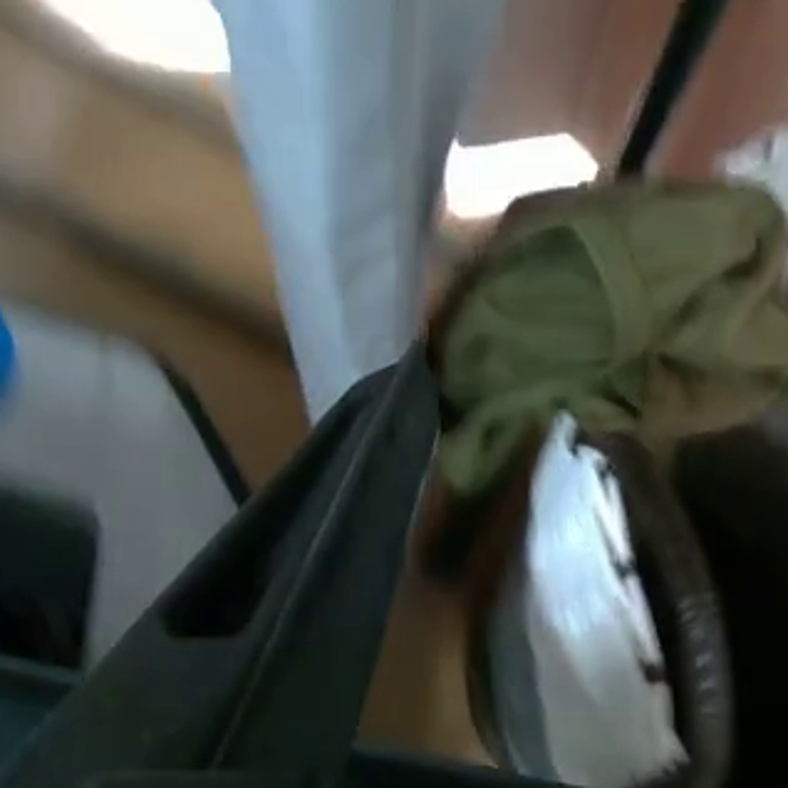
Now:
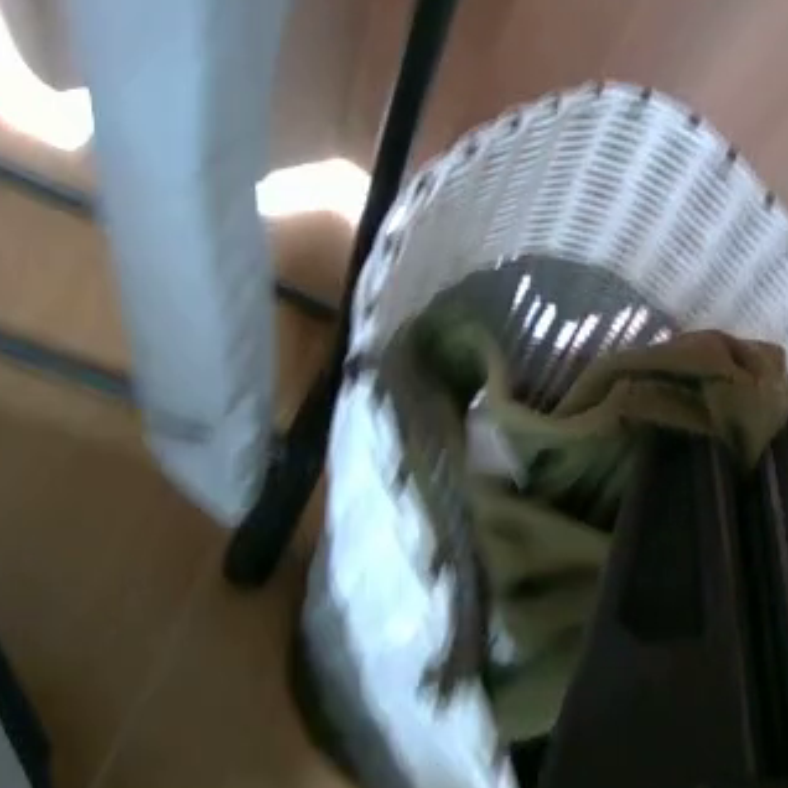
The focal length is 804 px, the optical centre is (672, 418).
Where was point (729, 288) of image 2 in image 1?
out of view
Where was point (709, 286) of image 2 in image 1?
out of view
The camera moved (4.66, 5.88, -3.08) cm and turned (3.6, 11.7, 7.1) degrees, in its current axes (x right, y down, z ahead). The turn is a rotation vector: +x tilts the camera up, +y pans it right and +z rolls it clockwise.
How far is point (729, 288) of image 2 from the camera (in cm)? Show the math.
Same point in image 1: out of view, so can't triangulate
Estimated depth ≈ 59.9 cm
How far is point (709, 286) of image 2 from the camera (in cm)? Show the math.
Same point in image 1: out of view, so can't triangulate
Estimated depth ≈ 60.4 cm
